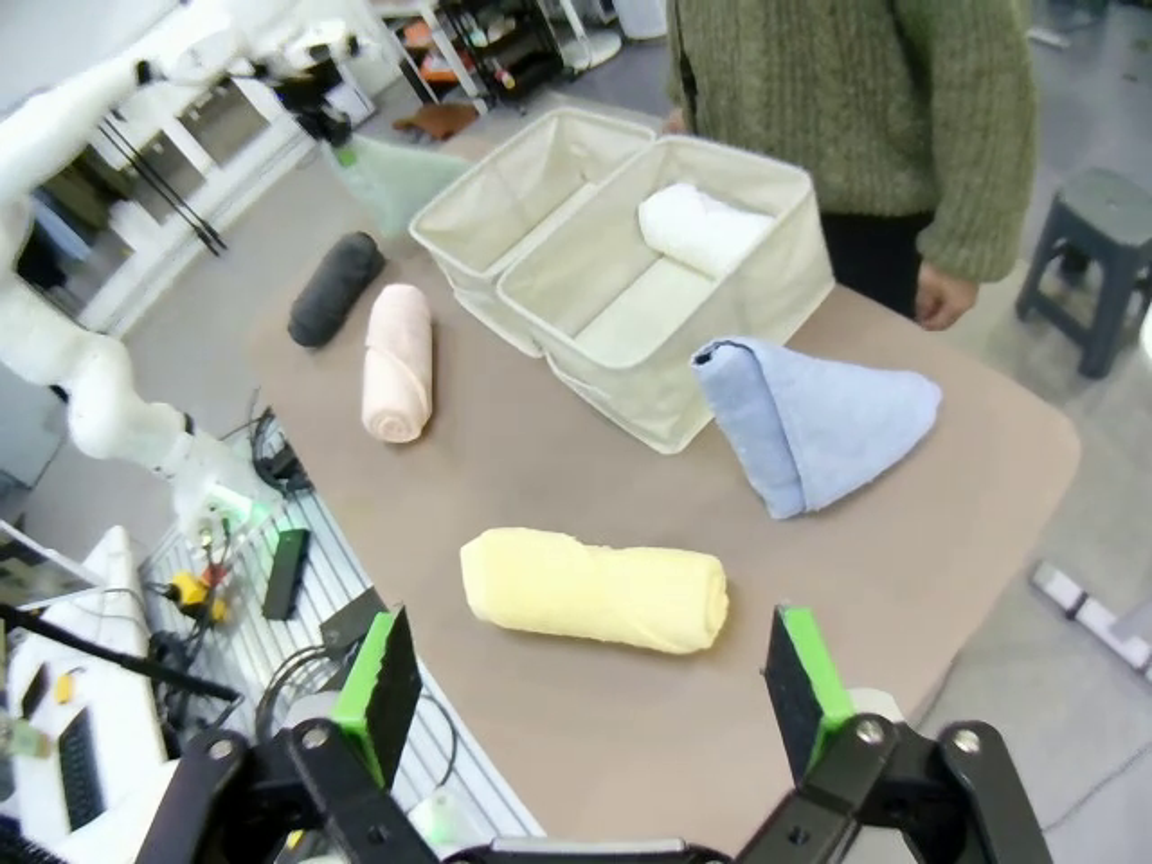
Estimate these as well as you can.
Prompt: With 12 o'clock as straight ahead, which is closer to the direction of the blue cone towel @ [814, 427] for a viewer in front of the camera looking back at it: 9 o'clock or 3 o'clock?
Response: 9 o'clock

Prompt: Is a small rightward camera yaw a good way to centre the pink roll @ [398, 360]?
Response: no

